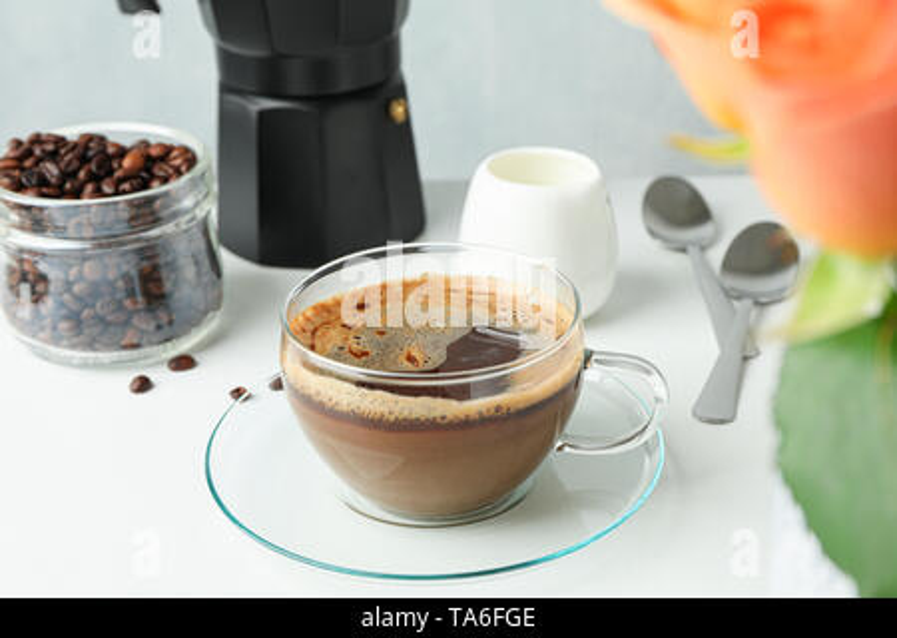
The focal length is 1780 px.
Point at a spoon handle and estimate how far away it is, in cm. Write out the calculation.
Pixel: (726, 373)
Edge pixels: (710, 421), (748, 300)
Size in the image = √((748 - 710)² + (421 - 300)²) = 127 px
Actual size ≈ 4.5 cm
Depth = focal length · actual size / size in the image = 1780 · 4.5 / 127 = 63.1 cm
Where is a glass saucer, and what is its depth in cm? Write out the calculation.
Pixel: (373, 547)
Edge pixels: (214, 495), (644, 499)
Size in the image = √((644 - 214)² + (499 - 495)²) = 430 px
Actual size ≈ 13.5 cm
Depth = focal length · actual size / size in the image = 1780 · 13.5 / 430 = 55.9 cm
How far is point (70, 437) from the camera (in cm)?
61.6
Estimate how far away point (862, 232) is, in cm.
30.5
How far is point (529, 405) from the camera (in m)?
0.525
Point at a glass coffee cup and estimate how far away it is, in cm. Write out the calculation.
Pixel: (445, 379)
Edge pixels: (282, 359), (664, 403)
Size in the image = √((664 - 282)² + (403 - 359)²) = 385 px
Actual size ≈ 11.7 cm
Depth = focal length · actual size / size in the image = 1780 · 11.7 / 385 = 54.1 cm
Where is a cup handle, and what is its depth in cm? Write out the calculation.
Pixel: (648, 423)
Edge pixels: (593, 453), (644, 359)
Size in the image = √((644 - 593)² + (453 - 359)²) = 107 px
Actual size ≈ 3.5 cm
Depth = focal length · actual size / size in the image = 1780 · 3.5 / 107 = 58.2 cm
